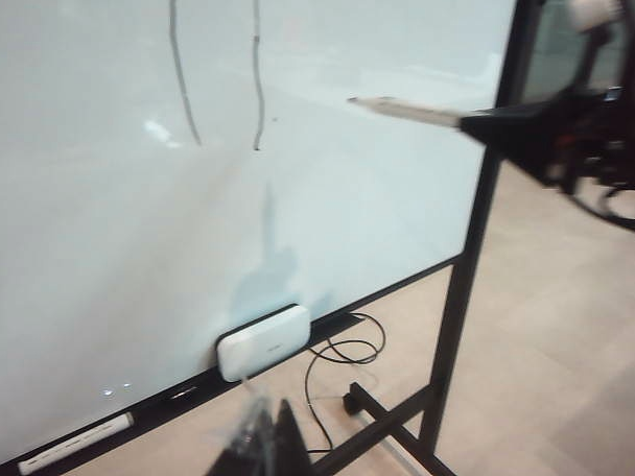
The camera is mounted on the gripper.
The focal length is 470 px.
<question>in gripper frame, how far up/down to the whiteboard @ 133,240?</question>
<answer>You'd move 15 centimeters down.</answer>
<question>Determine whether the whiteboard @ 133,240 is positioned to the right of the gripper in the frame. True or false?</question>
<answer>false</answer>
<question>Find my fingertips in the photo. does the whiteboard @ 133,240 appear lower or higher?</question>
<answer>The whiteboard @ 133,240 is higher in the photo.</answer>
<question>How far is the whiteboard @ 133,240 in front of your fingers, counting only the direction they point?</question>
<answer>About 32 centimeters along the axis.</answer>
